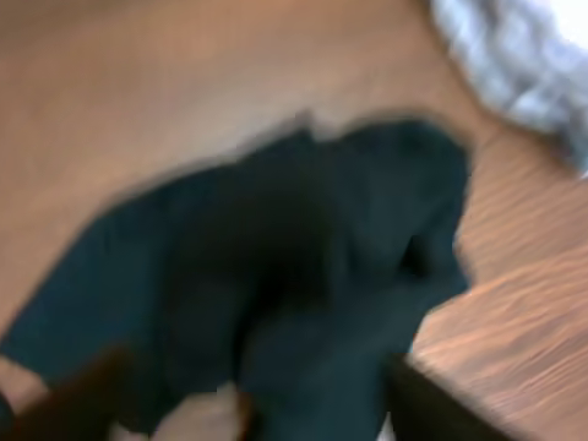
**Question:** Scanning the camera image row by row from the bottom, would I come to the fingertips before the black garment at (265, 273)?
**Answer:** Yes.

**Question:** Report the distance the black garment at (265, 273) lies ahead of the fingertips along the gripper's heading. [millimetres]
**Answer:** About 216 millimetres along the axis.

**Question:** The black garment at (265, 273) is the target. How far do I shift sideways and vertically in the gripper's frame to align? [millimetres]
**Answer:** To center the black garment at (265, 273) on the tool axis, the gripper moves 7 millimetres to the right and 118 millimetres down.

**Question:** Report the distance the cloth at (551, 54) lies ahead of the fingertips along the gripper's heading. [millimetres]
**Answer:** About 255 millimetres along the axis.

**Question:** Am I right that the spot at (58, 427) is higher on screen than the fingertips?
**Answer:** No.

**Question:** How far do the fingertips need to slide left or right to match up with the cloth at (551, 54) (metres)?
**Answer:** For the cloth at (551, 54): 0.224 metres to the right.

